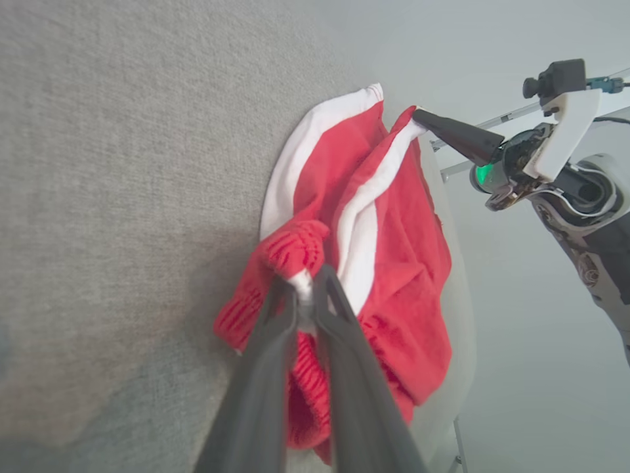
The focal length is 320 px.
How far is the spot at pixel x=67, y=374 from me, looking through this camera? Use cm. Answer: 8.9 cm
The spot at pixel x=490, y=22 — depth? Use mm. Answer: 722 mm
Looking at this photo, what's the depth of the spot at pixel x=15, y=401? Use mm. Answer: 78 mm
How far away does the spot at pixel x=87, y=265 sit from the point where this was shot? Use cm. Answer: 10.1 cm
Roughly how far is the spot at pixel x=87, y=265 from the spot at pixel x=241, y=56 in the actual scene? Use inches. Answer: 6.8 in
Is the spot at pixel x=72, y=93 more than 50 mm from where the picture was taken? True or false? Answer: true
